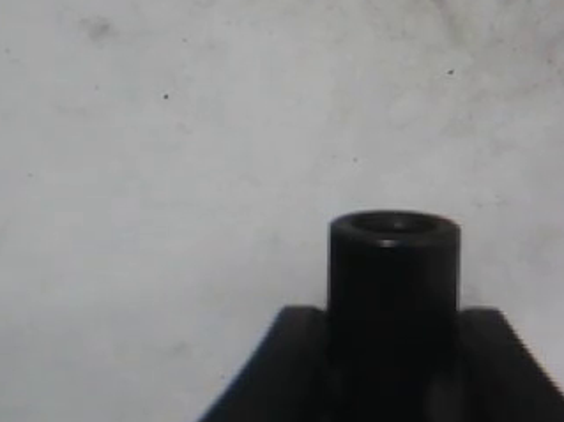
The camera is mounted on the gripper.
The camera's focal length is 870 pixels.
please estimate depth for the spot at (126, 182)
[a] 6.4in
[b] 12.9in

b

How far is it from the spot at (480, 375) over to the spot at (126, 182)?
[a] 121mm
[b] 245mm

b

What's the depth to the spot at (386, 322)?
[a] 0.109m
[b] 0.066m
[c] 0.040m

a

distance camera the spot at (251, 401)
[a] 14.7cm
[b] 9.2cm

b

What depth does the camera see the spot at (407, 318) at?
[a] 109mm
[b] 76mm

a

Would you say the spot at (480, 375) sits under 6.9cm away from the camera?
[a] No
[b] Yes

a

